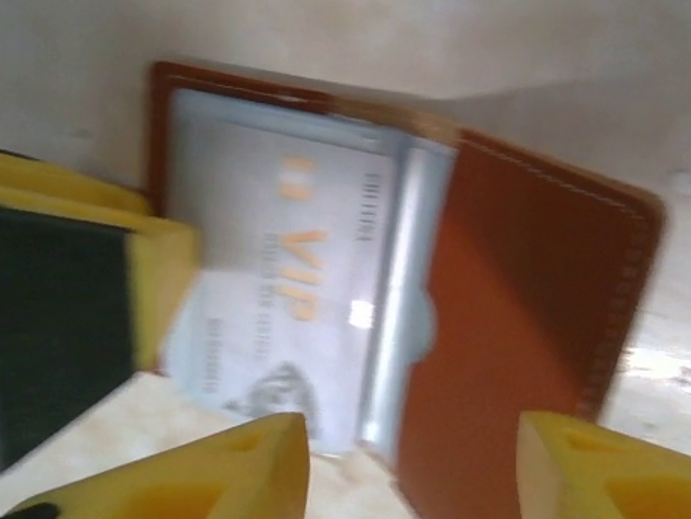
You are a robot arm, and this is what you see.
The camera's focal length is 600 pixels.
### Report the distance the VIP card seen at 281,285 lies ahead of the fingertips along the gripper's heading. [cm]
7.2cm along the approach axis.

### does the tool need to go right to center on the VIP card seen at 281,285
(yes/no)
no

